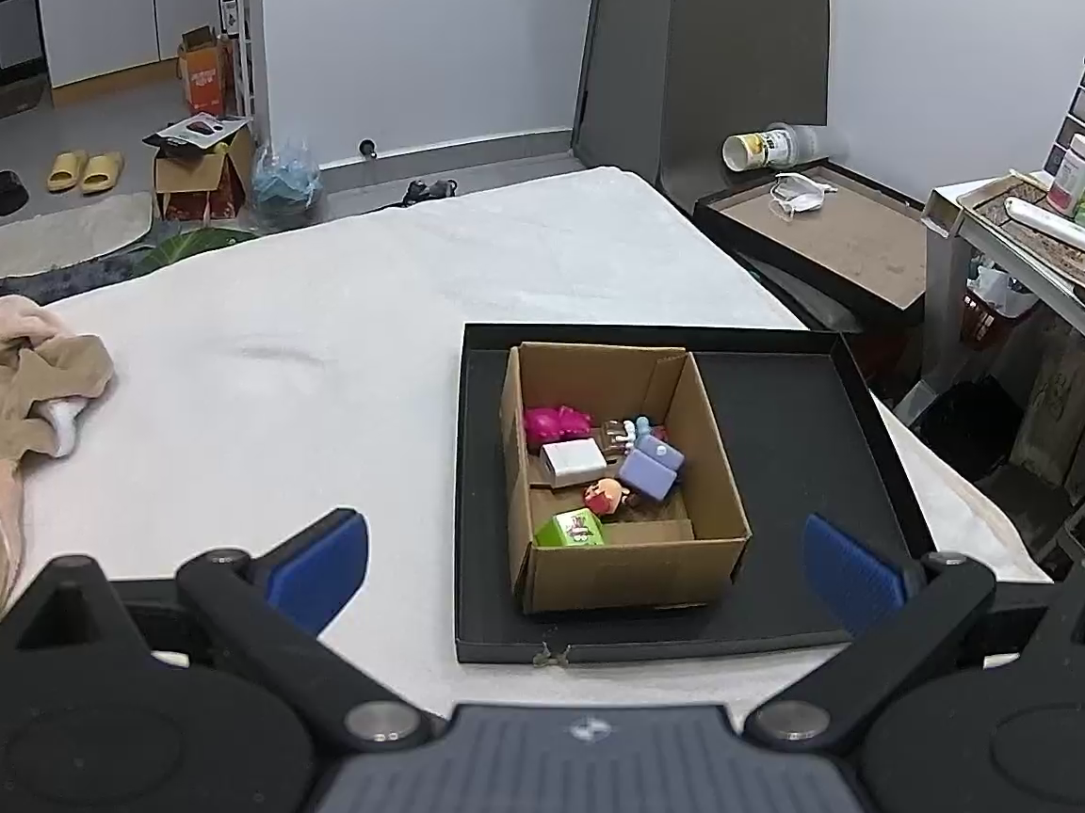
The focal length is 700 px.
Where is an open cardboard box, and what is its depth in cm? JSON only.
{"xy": [624, 569], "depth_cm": 45.4}
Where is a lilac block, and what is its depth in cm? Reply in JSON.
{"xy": [650, 472], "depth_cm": 55.5}
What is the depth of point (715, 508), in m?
0.517
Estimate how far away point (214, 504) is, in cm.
52.6
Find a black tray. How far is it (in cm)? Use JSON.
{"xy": [794, 438], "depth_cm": 67.0}
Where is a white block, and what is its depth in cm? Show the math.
Pixel: (573, 463)
Endpoints: (543, 468), (603, 457)
Size in pixels = sqrt((603 - 543)^2 + (468 - 457)^2) = 61 px
Actual size ≈ 5.1 cm
Depth = focal length * actual size / size in pixels = 700 * 5.1 / 61 = 58.5 cm
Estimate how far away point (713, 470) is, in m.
0.526
